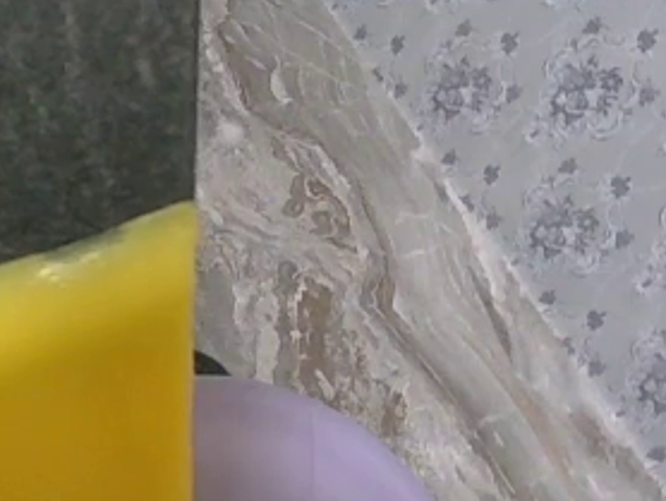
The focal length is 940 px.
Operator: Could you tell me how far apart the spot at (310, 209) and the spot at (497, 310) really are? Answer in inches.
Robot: Around 5.5 inches
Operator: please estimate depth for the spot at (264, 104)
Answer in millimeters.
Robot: Around 571 millimeters
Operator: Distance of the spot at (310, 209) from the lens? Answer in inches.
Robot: Around 21.2 inches
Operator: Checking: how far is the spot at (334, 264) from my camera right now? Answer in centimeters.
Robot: Around 52.3 centimeters
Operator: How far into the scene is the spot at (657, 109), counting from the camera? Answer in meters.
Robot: Around 0.582 meters
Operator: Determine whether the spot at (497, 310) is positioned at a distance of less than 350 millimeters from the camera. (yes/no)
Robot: No
